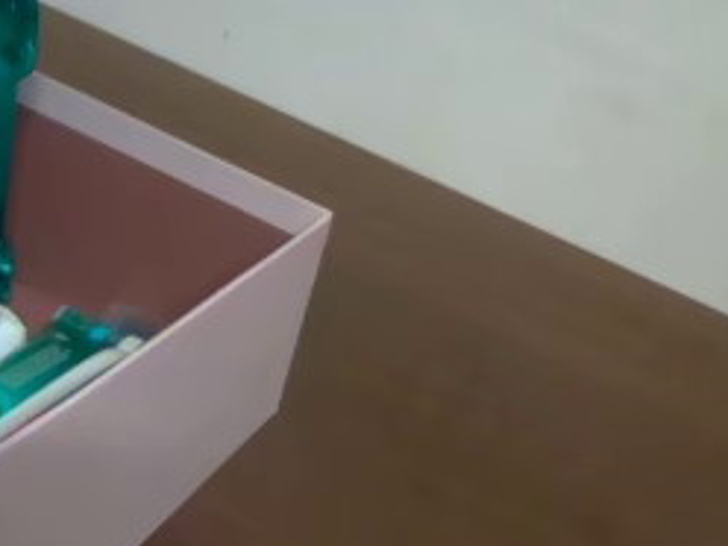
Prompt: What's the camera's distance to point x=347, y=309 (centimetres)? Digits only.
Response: 47.8

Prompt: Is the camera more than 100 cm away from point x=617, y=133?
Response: No.

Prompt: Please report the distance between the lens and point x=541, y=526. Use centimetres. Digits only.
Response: 37.2

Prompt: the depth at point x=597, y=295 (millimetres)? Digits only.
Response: 569

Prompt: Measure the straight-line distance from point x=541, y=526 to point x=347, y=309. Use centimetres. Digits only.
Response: 15.5

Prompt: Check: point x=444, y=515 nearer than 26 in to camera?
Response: Yes.

